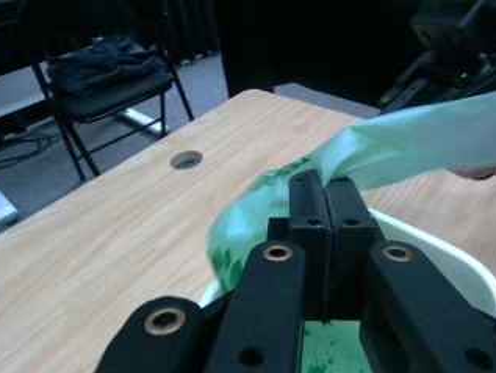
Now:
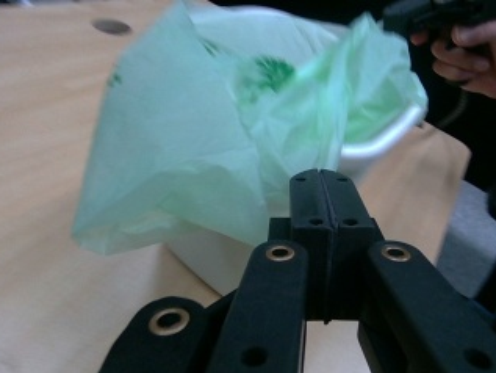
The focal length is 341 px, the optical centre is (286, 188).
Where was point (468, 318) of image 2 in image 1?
on the gripper
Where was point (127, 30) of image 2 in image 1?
[197, 158]
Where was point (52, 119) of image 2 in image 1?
[149, 291]
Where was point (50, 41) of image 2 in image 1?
[140, 197]
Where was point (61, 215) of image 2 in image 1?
out of view
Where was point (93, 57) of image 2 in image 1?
[173, 203]
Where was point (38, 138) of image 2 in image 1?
hidden
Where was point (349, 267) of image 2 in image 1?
on the gripper
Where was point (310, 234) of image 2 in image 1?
on the gripper
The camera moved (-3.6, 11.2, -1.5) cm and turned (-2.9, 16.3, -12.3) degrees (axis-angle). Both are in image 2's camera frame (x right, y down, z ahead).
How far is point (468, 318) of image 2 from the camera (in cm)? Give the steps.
Same point in image 1: it moves with the camera, so can't triangulate
Depth by eye ~ 5.4 cm
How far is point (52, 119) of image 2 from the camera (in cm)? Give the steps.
Same point in image 1: (149, 291)
Lens distortion: small
Corrected for the turn = (149, 291) rotated by (2.9, -16.3, 12.3) degrees = (-1, 242)
Disparity in y = 242 - 119 = 123 px
Pixels from centre = 242 - 188 = 54 px
Depth = (focal length * move down - pixels from centre * move ahead) / disparity = (341 * 11.2 - 54 * (-1.5)) / 123 = (3819.2 - (-81)) / 123 = 3900.2 / 123 = 31.7 cm
